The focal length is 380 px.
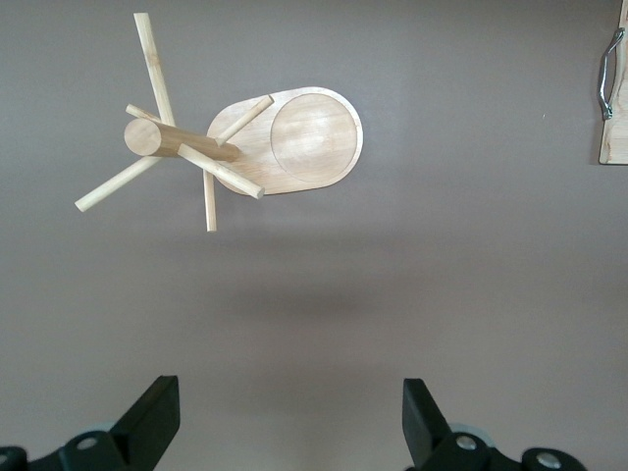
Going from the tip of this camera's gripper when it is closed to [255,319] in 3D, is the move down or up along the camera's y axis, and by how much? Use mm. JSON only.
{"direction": "down", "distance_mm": 58}

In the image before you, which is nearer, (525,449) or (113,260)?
(113,260)

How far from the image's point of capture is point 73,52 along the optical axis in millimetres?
504

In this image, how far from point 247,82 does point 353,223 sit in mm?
243

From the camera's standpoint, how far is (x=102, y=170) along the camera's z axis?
1.748 feet

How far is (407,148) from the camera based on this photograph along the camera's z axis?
534mm

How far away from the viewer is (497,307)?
0.579 metres

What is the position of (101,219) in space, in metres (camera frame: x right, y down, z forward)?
(-0.311, -0.030, 0.545)

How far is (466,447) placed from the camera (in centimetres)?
10.1

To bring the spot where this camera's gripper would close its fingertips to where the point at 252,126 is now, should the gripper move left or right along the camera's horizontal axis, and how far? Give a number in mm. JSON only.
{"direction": "left", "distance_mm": 77}

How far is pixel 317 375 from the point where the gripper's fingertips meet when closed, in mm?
456

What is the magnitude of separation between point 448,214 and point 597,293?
26.8 centimetres

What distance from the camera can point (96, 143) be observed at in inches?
20.71

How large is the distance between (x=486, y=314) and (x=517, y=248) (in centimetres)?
11.0

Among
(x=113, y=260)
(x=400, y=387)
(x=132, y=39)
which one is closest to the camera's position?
(x=132, y=39)

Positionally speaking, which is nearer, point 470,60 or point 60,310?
point 470,60

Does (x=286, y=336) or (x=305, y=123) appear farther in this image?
(x=286, y=336)

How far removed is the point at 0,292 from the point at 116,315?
17.2 cm

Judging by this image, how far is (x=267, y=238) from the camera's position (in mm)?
554

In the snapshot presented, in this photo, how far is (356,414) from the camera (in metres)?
0.609

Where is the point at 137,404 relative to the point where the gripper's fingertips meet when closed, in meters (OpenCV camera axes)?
(-0.049, -0.007, -0.039)

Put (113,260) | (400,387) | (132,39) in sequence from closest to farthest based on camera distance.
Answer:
(132,39) < (113,260) < (400,387)

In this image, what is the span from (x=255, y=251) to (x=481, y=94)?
1.268 feet

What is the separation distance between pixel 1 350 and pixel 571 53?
93.5 centimetres

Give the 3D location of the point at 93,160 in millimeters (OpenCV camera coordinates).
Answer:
(-314, -112, 530)

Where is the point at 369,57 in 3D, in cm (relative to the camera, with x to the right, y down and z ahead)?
(7.1, -24.7, 51.2)

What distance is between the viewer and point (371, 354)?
1.936 ft
